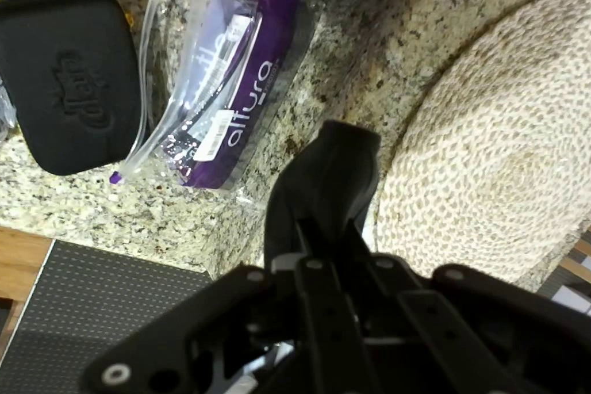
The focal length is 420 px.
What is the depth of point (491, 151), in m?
0.442
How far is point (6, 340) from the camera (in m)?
1.465
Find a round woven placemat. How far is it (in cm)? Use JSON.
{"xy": [503, 167], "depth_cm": 46.3}
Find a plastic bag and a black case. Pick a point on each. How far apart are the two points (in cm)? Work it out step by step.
Plastic bag: pixel (240, 29), depth ≈ 34.3 cm
Black case: pixel (61, 45), depth ≈ 30.2 cm
Gap across the image ≈ 13.0 cm
Depth gap = 34.3 - 30.2 = 4.1 cm
Distance = √(gap across the image² + depth gap²) = √(13.0² + 4.1²) = 13.6 cm
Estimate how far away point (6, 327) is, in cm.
142.3
